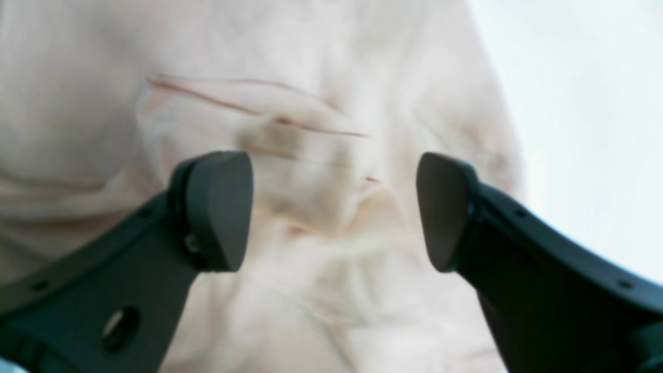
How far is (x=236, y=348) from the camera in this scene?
200 millimetres

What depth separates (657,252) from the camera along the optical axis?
21.7cm

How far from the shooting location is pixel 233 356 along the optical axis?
0.199 m

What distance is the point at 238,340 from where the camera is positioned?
0.659 ft
